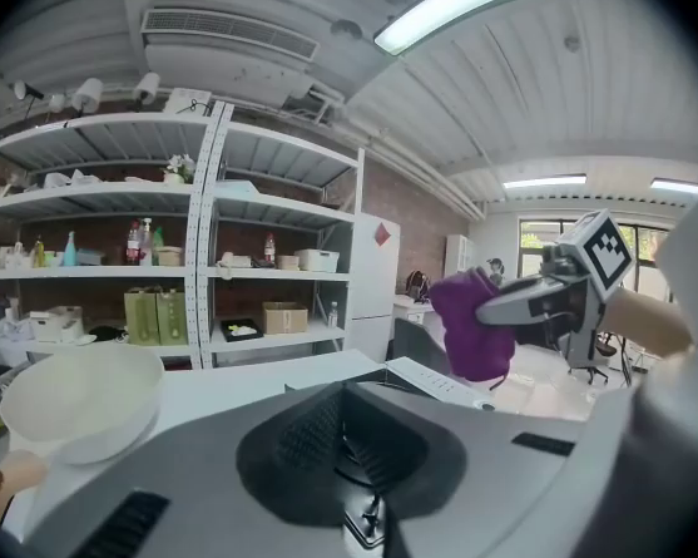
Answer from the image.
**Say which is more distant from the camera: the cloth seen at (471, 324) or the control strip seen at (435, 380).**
The control strip.

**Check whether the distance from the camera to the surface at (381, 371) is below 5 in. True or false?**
False.

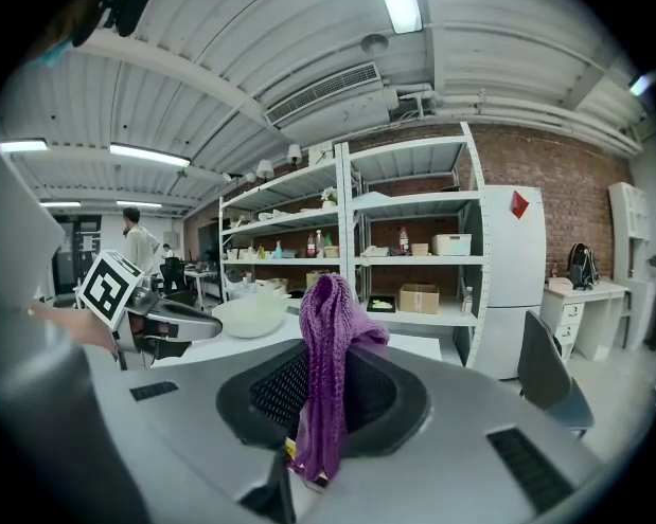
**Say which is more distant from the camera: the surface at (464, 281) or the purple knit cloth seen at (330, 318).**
The surface at (464, 281).

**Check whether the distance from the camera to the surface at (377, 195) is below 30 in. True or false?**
False.

